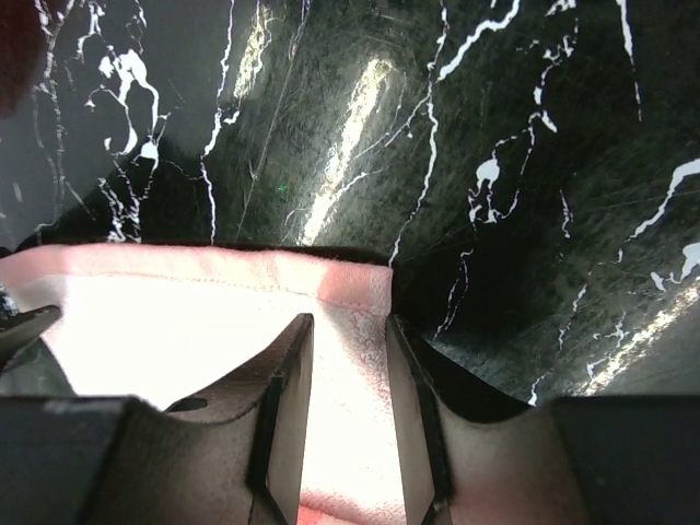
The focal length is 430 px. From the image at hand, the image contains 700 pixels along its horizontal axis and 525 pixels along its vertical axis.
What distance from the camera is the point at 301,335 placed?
0.120m

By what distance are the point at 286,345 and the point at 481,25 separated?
9.5cm

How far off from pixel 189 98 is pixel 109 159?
0.185 ft

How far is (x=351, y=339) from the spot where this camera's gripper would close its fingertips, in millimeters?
15

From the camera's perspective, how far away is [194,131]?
157mm

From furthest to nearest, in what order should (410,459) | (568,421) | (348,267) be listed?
(348,267)
(410,459)
(568,421)

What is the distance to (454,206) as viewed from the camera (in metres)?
0.126

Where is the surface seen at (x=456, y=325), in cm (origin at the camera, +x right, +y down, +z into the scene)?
(3.4, 1.9, 14.2)

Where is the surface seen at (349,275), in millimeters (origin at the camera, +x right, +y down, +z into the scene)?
(-2, 3, 150)

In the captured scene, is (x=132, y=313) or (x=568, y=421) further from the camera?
(x=132, y=313)

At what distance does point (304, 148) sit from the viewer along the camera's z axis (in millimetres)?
140

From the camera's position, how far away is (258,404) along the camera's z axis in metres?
0.073

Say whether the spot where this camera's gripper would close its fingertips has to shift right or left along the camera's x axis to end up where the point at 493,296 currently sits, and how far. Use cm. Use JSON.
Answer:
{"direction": "right", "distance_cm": 4.5}

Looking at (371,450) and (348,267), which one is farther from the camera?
(371,450)

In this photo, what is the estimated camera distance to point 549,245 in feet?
0.390

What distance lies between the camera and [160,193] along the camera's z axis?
0.177m

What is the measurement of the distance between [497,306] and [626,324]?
3.5cm

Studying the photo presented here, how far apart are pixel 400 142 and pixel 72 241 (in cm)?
18.5

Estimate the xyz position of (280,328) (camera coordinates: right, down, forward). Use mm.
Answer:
(-30, 25, 176)

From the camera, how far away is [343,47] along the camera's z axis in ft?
0.400

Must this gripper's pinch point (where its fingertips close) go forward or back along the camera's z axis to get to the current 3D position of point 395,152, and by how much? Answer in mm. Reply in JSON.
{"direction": "back", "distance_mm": 22}

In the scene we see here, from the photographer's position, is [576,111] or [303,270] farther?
[303,270]

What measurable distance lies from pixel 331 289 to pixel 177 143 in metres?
0.081

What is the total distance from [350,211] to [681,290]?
95mm

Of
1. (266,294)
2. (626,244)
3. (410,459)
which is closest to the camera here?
(410,459)

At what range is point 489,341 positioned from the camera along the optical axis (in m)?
0.139

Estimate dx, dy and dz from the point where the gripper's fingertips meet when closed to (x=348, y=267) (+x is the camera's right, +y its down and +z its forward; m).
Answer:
(0.000, -0.019, 0.001)
